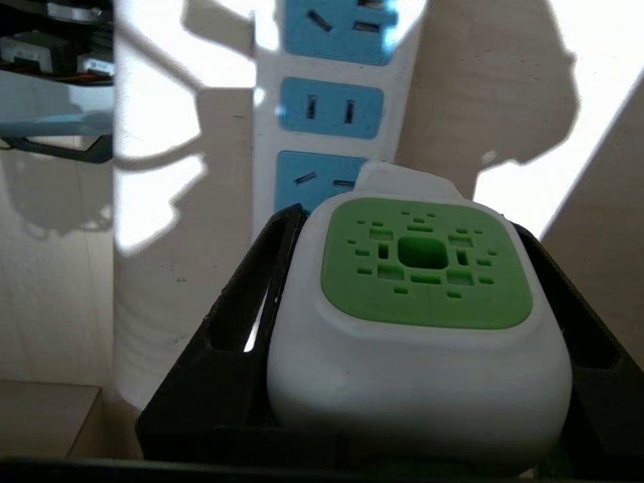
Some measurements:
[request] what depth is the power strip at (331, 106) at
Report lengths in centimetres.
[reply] Around 14.9 centimetres.
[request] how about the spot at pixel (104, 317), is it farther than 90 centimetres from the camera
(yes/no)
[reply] Yes
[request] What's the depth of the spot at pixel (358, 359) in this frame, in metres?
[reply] Close to 0.068 metres.
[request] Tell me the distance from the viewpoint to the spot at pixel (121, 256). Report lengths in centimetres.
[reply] The spot at pixel (121, 256) sits about 22.1 centimetres away.
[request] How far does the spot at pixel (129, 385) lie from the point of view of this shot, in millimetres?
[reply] 261 millimetres, roughly.
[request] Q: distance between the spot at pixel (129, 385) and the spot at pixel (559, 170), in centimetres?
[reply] 26.0 centimetres or so.
